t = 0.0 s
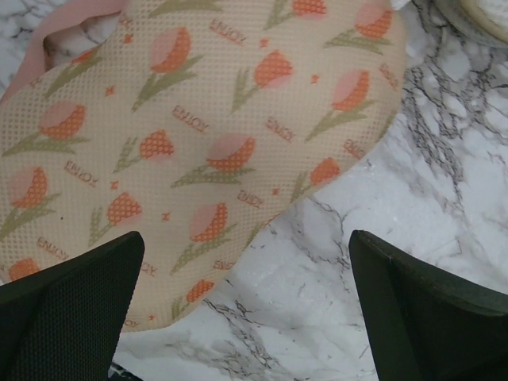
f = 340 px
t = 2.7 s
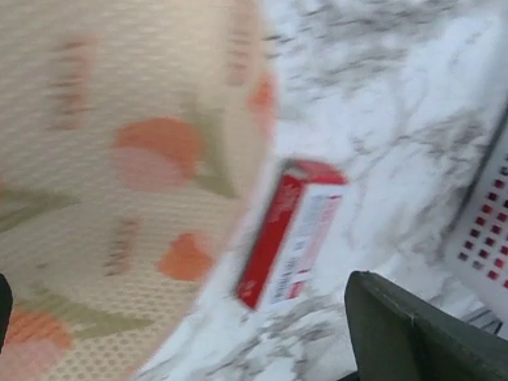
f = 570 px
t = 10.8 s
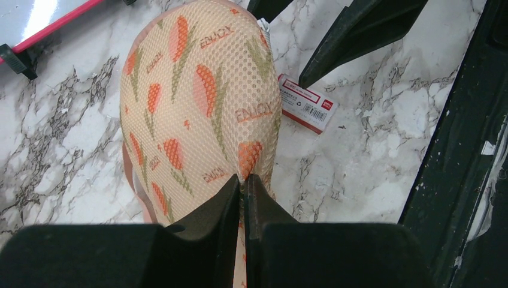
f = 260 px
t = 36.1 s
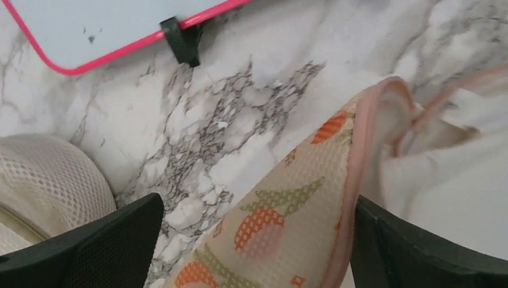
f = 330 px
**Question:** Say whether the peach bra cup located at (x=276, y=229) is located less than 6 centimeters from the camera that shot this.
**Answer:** no

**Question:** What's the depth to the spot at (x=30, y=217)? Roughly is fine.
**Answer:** 23 centimeters

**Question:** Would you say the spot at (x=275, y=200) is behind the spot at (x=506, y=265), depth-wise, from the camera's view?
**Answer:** yes

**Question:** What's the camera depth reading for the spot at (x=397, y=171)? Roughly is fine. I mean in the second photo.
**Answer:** 36 centimeters

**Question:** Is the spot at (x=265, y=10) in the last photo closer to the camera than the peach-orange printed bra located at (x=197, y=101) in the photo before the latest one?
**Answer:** no

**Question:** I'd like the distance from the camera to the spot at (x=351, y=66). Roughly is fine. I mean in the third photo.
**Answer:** 30 centimeters

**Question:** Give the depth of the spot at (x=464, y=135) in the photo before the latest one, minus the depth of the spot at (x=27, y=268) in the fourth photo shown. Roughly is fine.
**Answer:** 21 centimeters

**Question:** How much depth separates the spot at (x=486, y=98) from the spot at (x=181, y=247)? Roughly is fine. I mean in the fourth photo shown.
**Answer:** 10 centimeters

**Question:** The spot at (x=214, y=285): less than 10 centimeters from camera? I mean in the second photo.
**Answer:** no

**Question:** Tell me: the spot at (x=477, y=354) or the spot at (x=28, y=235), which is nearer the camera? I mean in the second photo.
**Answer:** the spot at (x=477, y=354)

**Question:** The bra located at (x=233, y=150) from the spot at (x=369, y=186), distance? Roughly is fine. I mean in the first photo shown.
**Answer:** 13 centimeters

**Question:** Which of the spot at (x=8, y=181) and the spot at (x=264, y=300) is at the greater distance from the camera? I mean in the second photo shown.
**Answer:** the spot at (x=264, y=300)

